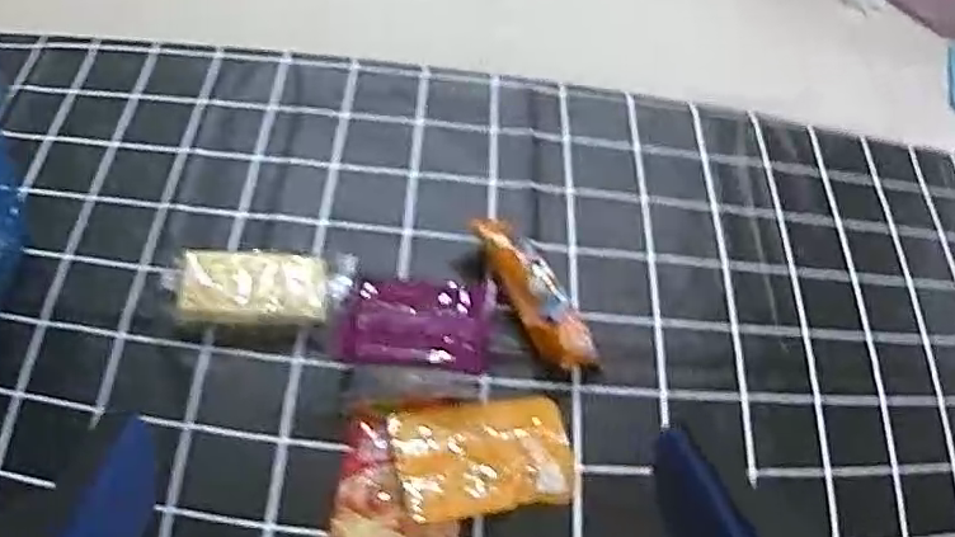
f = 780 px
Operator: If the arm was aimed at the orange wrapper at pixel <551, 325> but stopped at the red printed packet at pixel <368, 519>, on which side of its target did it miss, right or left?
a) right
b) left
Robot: b) left
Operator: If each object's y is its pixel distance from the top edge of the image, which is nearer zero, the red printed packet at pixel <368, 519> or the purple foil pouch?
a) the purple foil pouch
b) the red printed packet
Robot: a) the purple foil pouch
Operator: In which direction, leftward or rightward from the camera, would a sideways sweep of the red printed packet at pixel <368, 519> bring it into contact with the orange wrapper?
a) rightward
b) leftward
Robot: a) rightward
